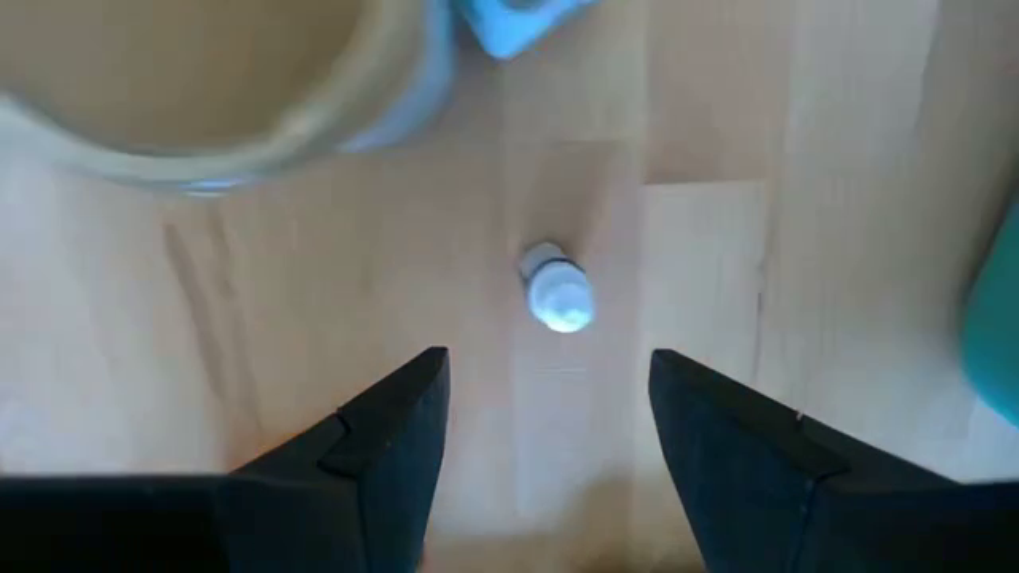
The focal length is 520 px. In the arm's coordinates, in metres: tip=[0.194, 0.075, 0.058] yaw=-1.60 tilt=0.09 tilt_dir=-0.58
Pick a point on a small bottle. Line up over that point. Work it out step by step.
Small bottle: pixel (558, 285)
Going straight down, the gripper lands at: (539, 313)
Offset right in the image ~ 0.005 m
Offset up in the image ~ 0.008 m
Image right, in the arm's axes = (cos(yaw), sin(yaw)) = (cos(-1.60), sin(-1.60)) = (-0.029, -1.000)
Image up, in the arm's axes = (-sin(yaw), cos(yaw)) = (1.000, -0.029)
Move = offset right * image right + offset up * image up = 0.005 * (-0.029, -1.000) + 0.008 * (1.000, -0.029) = (0.008, -0.005) m
Goal = tip + move = (0.194, 0.075) + (0.008, -0.005) = (0.202, 0.070) m
Distance to move = sqrt(0.008**2 + (-0.005)**2) = 0.009 m
Lined up already (within 0.02 m)? 0.009 < 0.02, so yes
